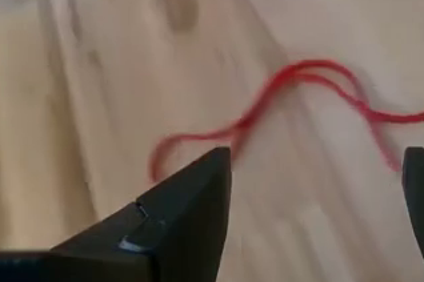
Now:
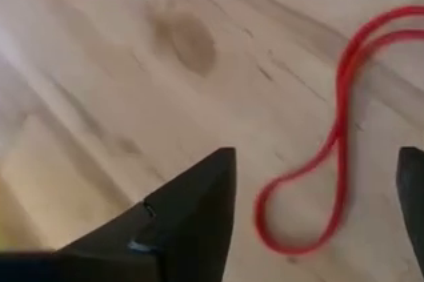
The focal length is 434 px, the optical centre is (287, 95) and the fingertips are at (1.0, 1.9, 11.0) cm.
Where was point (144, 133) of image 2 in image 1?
[112, 55]
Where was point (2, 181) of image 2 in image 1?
out of view
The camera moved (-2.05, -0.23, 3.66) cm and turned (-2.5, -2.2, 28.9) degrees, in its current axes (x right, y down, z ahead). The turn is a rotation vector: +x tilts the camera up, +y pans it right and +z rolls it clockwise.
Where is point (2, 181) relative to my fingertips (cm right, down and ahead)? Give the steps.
Match in image 1: out of view, so can't triangulate
Depth ≈ 20.3 cm
Right of the camera ≈ -13.5 cm
Down from the camera ≈ 4.1 cm
From the fingertips = (right, down, depth) − fingertips = (-13.5, 4.1, 20.3) − (1.0, 1.9, 11.0) = (-14.5, 2.2, 9.3) cm
Would closing now pinch that exact spot? no
